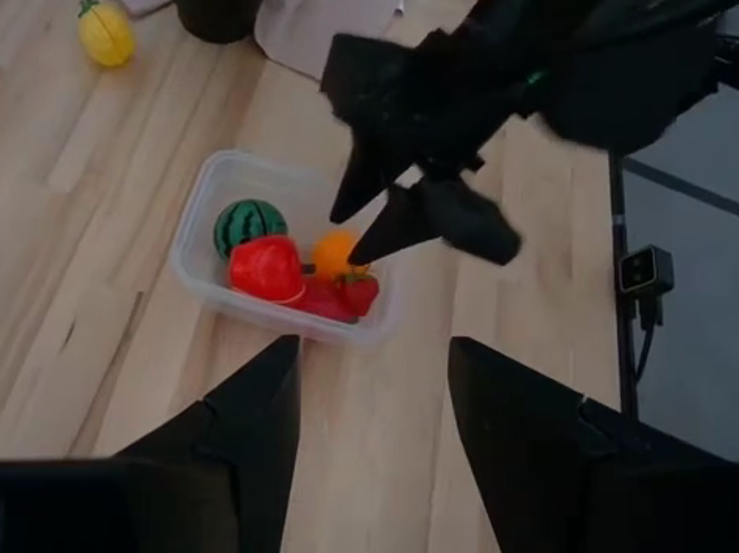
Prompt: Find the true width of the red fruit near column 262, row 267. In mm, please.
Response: About 53 mm

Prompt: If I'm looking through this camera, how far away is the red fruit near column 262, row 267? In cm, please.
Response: About 37.2 cm

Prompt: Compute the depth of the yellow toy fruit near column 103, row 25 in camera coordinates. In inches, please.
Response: About 18.3 in

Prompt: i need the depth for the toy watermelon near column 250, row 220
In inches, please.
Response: About 16.0 in

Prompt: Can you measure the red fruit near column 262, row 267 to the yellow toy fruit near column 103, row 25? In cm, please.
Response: About 29.2 cm

